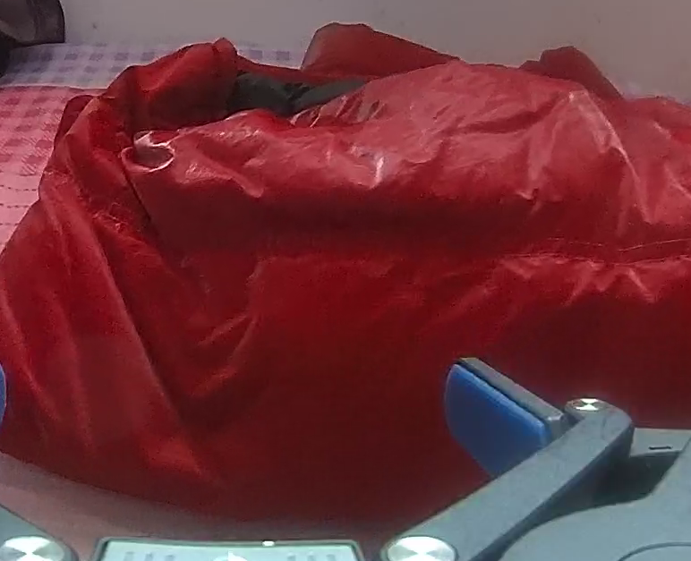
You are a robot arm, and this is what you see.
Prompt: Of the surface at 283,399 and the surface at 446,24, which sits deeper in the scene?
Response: the surface at 446,24

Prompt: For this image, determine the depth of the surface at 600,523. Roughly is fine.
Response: 69 mm

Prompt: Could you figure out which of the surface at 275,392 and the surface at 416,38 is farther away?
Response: the surface at 416,38

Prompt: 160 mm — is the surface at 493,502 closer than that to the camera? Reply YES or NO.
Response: YES

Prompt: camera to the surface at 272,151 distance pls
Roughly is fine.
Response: 223 mm

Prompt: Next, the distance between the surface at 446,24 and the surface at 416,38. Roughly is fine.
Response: 31 mm

